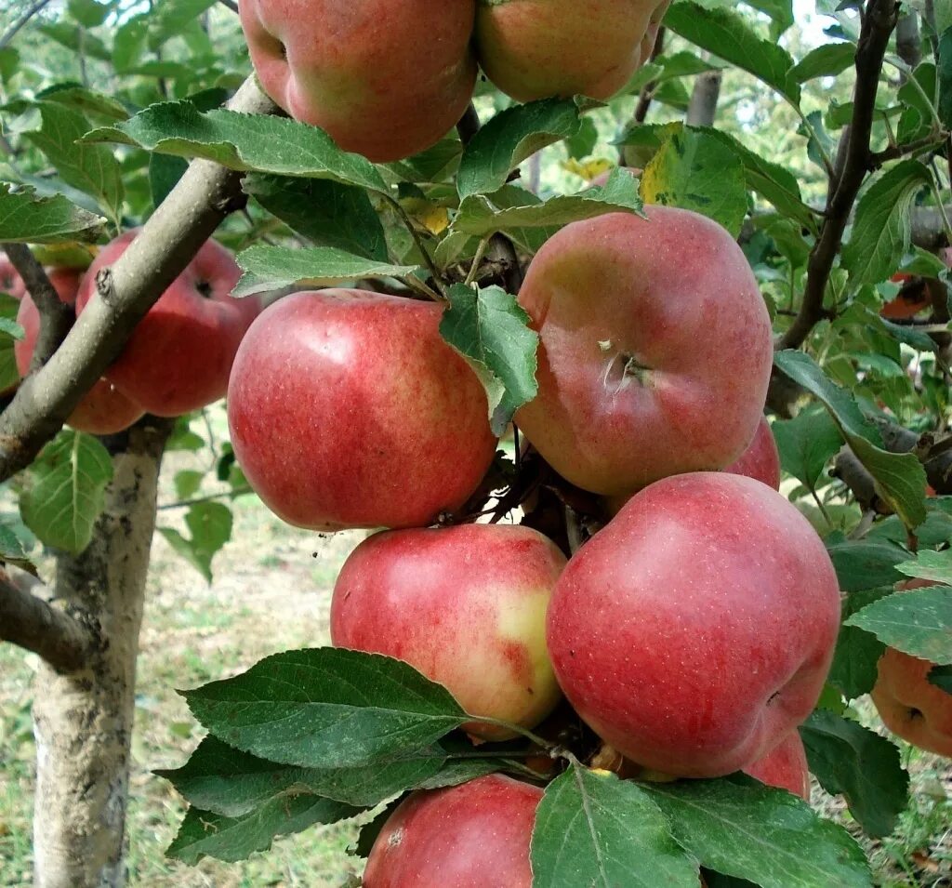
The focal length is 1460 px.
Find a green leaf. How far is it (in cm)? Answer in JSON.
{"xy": [243, 144], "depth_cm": 40.3}
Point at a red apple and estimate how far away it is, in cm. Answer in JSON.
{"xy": [698, 623], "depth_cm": 39.0}
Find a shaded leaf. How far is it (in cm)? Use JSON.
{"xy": [327, 709], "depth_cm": 41.2}
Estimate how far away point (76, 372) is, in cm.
56.0
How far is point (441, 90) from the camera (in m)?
0.429
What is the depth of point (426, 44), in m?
0.412
